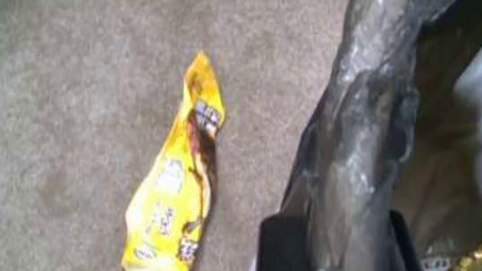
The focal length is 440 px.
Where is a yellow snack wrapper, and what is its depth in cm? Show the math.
Position in the image: (169, 207)
Endpoints: (153, 162), (214, 180)
Span in the image = √((214 - 153)² + (180 - 162)²) = 64 px
True span ≈ 6.8 cm
Depth = focal length · true span / span in the image = 440 · 6.8 / 64 = 46.8 cm
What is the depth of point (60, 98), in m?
0.506
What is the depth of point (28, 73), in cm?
51.4
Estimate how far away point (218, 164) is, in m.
0.489
